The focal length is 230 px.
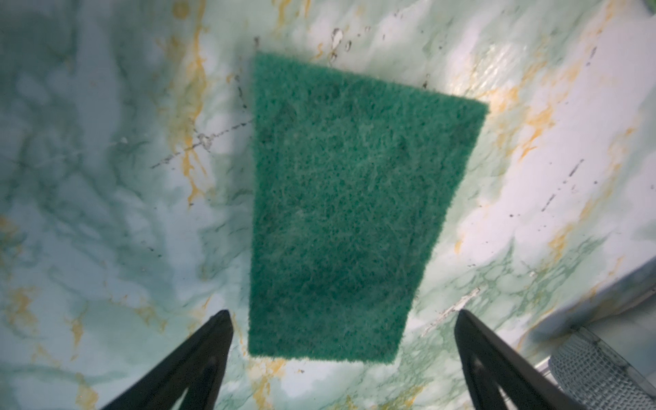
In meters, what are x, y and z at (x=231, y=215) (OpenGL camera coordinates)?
(-0.048, -0.010, -0.099)

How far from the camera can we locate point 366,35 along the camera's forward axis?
79 mm

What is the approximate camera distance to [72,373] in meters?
0.125

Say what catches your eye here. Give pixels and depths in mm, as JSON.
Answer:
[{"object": "dark green rectangular sponge", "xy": [355, 206], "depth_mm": 83}]

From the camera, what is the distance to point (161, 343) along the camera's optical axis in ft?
0.407

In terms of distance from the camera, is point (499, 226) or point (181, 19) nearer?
point (181, 19)

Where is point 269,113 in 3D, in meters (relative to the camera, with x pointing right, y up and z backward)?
(-0.021, 0.021, -0.066)

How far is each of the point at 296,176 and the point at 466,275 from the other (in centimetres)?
11.0

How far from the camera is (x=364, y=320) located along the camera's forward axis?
105mm

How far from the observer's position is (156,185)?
91 millimetres

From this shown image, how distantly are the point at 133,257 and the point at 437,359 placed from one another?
185 millimetres

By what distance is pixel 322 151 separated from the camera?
0.073 metres

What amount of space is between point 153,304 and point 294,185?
0.102 m

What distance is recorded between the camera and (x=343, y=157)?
2.94 inches

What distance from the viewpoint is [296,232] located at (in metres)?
0.085

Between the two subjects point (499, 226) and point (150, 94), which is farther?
point (499, 226)

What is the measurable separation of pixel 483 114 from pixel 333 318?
0.095 meters

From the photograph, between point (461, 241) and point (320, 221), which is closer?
point (320, 221)
